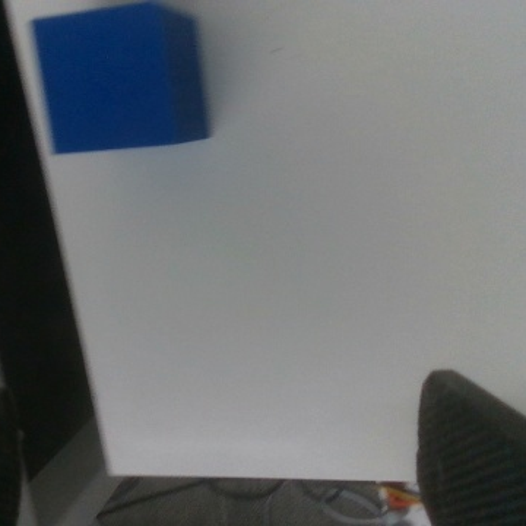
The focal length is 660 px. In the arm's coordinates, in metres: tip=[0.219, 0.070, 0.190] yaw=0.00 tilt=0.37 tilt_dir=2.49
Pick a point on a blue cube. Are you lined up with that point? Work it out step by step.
Blue cube: pixel (119, 78)
Going straight down, the gripper lands at: (333, 269)
Gap right in the image ≈ -0.068 m
Gap up in the image ≈ 0.077 m
Image right, in the arm's axes = (cos(yaw), sin(yaw)) = (cos(0.00), sin(0.00)) = (1.000, 0.000)
Image up, in the arm's axes = (-sin(yaw), cos(yaw)) = (0.000, 1.000)
Move = gap right · image right + gap up · image up = -0.068 · (1.000, 0.000) + 0.077 · (0.000, 1.000) = (-0.068, 0.077) m
Target = tip + move = (0.219, 0.070) + (-0.068, 0.077) = (0.151, 0.147) m
Distance to move = √((-0.068)² + 0.077²) = 0.103 m
Lined up (within 0.02 m)? 0.103 ≥ 0.02, so no
